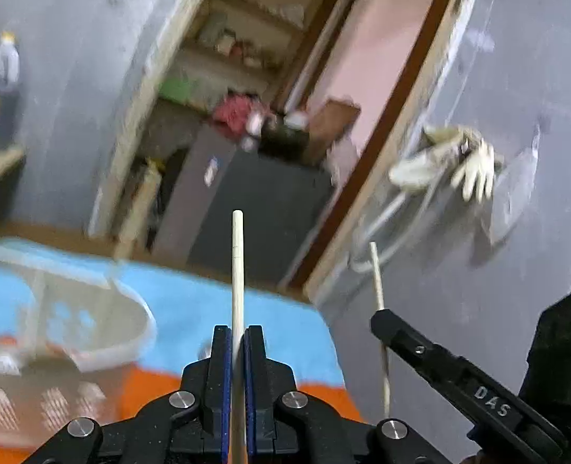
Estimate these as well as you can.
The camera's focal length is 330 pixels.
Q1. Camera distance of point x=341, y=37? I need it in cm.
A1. 170.3 cm

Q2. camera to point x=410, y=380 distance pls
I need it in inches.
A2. 31.8 in

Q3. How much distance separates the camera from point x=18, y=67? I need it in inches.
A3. 16.4 in

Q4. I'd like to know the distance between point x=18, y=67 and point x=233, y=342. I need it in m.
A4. 0.690 m

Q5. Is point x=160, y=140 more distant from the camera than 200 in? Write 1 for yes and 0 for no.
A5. 0

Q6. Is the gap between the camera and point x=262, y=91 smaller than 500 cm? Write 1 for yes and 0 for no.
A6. 1

